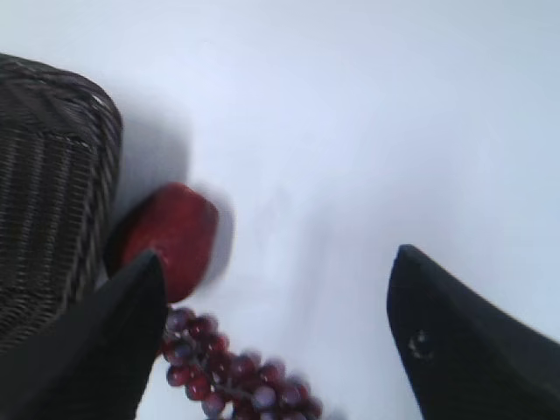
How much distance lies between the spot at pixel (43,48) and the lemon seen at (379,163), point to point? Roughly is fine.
Not in the image
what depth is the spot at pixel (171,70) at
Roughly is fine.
About 34 centimeters
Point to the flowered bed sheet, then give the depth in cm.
Can't see any flowered bed sheet
